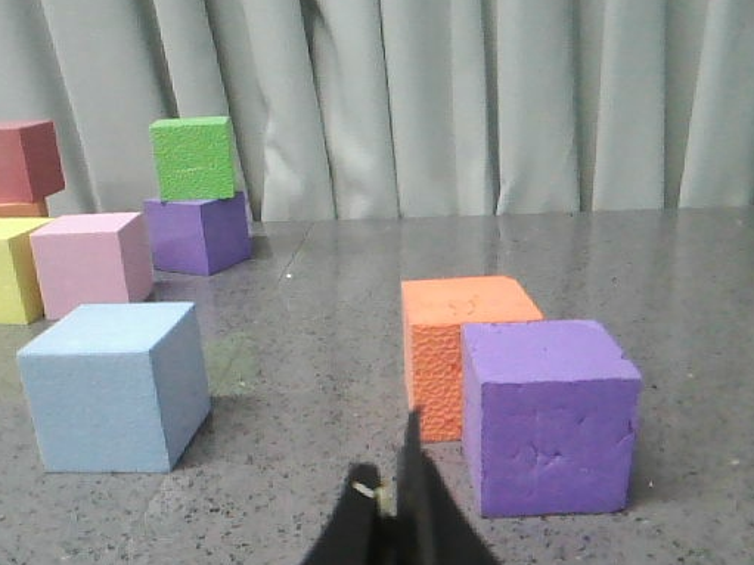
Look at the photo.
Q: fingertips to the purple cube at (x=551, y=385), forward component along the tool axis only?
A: 5.6 inches.
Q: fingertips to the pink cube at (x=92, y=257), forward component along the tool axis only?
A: 15.2 inches.
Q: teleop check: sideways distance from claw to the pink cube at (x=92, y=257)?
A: Left 8.1 inches.
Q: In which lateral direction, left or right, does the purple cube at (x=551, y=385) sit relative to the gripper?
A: Right.
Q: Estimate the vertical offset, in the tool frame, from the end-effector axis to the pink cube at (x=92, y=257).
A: Down 2.6 inches.
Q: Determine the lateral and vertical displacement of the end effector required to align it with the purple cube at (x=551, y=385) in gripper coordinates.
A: Right 2.3 inches, down 1.8 inches.
